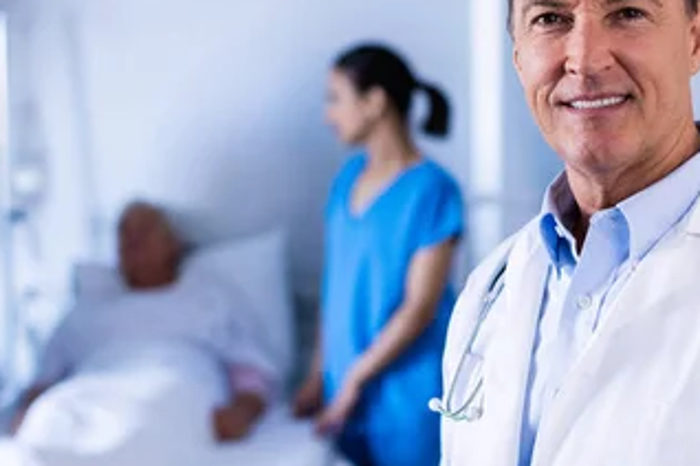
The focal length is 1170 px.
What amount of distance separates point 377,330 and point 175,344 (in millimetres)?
540

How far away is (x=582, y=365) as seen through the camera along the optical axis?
1.01 m

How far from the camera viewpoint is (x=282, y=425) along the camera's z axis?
2685 mm

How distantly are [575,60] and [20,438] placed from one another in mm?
1504

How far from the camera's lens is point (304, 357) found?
310cm

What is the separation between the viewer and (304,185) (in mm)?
3106

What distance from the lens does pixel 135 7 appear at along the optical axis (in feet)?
10.2

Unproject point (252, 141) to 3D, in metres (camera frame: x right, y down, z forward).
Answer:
(-0.26, -0.24, 3.09)

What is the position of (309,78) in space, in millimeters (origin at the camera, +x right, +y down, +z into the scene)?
(-107, -409, 3061)

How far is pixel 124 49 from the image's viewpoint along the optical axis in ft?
10.2

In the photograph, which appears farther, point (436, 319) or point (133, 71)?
point (133, 71)

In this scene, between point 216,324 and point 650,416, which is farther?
point 216,324

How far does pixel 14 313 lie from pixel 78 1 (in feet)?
2.78

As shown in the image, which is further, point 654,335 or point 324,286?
point 324,286

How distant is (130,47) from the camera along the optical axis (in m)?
3.11

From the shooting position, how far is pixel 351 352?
2.61 meters

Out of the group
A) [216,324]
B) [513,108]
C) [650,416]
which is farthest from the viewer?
[216,324]

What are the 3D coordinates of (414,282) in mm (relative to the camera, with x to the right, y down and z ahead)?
(141, 107, 2520)

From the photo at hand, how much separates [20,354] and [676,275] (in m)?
2.47

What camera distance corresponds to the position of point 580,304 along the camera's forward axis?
3.67 ft

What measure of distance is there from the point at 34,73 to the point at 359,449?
4.45 feet

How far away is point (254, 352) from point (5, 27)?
3.44ft

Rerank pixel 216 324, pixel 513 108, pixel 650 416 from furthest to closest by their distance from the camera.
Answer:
1. pixel 216 324
2. pixel 513 108
3. pixel 650 416
